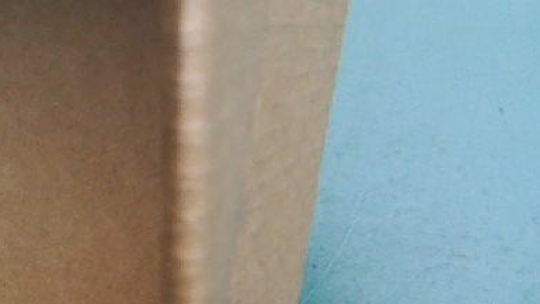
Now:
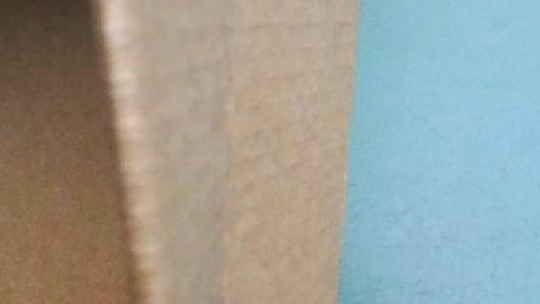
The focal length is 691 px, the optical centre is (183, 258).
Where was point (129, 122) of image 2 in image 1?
moved
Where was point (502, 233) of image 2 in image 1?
[401, 137]
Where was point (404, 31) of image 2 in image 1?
out of view
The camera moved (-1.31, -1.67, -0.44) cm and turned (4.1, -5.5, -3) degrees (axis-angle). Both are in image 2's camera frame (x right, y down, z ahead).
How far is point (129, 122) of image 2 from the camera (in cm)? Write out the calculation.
Match in image 1: it moved, so can't triangulate
Depth by eye ≈ 7.4 cm
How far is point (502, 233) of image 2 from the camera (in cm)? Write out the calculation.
Match in image 1: (401, 137)
Lens distortion: small
Corrected for the turn = (401, 137) rotated by (-4.1, 5.5, 3) degrees = (479, 198)
Shift in y = 198 − 233 = -35 px
Pixels from centre = 198 − 258 = -60 px
Depth = (focal length × move down − pixels from centre × move ahead) / shift = (691 × (-1.67) − (-60) × (-0.44)) / (-35) = (-1153.97 − 26.4) / (-35) = -1180.37 / (-35) = 33.7 cm
